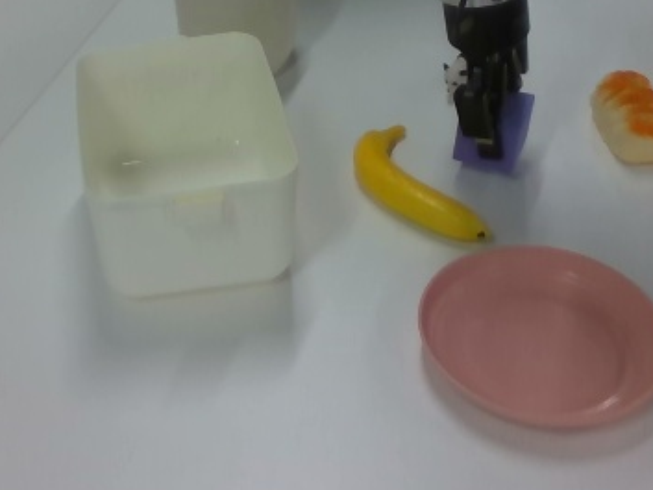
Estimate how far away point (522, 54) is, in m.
1.10
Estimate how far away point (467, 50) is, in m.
1.02
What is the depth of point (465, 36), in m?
1.01
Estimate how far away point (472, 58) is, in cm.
102.4
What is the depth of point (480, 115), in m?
1.02
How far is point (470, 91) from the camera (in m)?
1.02
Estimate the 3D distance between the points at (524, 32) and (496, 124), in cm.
9.4
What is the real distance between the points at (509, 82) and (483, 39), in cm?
11.7
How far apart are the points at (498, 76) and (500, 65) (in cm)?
1.0
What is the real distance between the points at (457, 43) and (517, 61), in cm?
7.4
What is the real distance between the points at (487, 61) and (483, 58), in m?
0.006
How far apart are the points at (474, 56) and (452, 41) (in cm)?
2.6
